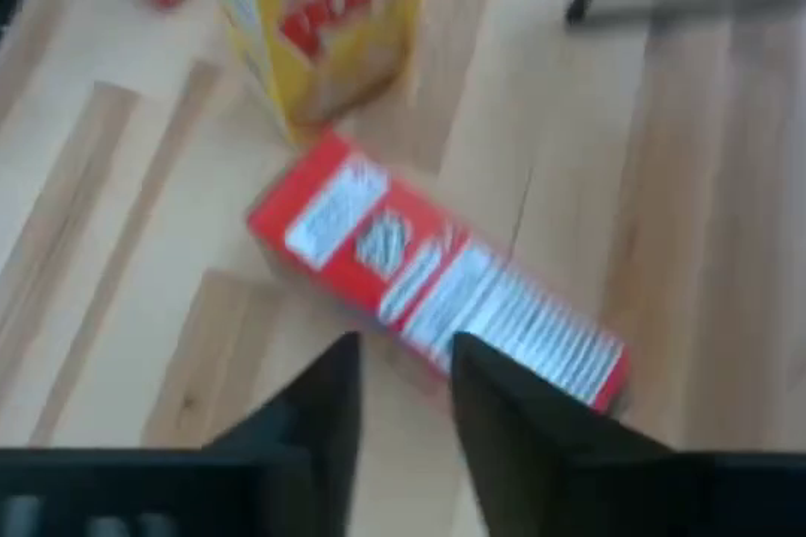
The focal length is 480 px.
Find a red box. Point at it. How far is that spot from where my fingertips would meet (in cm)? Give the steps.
Where the fingertips would meet: at (408, 353), depth: about 10.9 cm
Red box: at (388, 251), depth: about 17.4 cm
Ahead = object depth - fingertip depth = 17.4 - 10.9 = 6.5 cm
Right of the fingertips: about -0.1 cm
Down from the fingertips: about -2.6 cm
Straight-line distance = sqrt(ahead^2 + right^2 + down^2) = sqrt(6.5^2 + (-0.1)^2 + (-2.6)^2) = 7.0 cm
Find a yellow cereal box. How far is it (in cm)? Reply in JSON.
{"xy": [321, 49], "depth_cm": 18.2}
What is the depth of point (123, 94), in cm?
23.9
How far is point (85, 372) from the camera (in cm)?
20.9
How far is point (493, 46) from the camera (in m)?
0.252
